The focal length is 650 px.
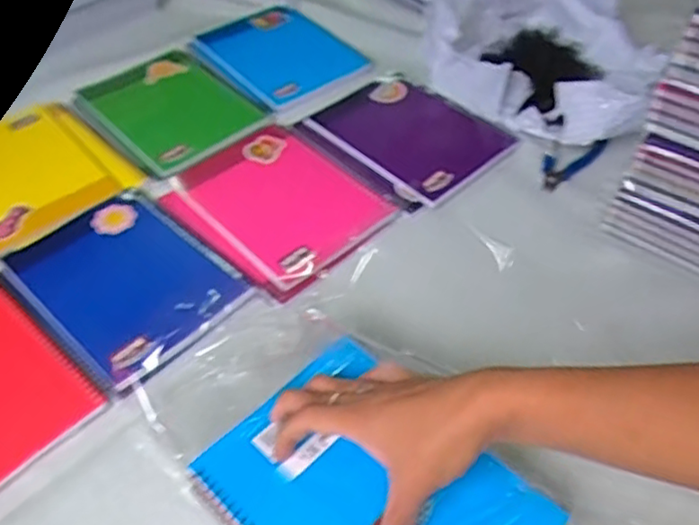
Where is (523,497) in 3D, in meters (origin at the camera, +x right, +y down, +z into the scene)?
(0.109, 0.147, 0.409)

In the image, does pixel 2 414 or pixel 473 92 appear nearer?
pixel 2 414

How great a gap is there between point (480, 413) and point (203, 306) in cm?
29.2

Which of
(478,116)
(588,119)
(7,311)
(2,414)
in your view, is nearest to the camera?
(2,414)

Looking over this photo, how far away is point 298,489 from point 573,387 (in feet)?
0.608

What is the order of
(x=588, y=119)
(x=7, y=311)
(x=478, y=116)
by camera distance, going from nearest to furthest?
(x=7, y=311) < (x=588, y=119) < (x=478, y=116)

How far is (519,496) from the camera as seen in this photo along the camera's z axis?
1.343ft

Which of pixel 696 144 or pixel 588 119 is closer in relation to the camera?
pixel 696 144

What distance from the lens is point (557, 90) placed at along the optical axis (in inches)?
26.75

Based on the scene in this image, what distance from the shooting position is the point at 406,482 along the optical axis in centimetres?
37.5

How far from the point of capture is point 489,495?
40.9 centimetres

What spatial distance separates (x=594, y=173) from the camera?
684 millimetres

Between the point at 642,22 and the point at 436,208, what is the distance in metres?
0.497

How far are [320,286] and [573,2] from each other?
1.672ft

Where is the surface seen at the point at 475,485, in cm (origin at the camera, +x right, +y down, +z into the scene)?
(8.0, 14.2, 41.3)

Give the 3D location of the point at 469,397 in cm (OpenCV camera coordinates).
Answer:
(6.6, 7.4, 35.8)

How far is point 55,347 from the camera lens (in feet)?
1.806

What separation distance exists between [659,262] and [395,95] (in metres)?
0.355

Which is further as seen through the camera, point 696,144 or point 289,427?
point 696,144

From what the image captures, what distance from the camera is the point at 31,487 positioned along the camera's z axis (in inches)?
18.55

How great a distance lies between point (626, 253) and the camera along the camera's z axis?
619mm

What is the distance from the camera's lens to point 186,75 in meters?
0.796

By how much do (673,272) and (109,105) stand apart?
652 millimetres
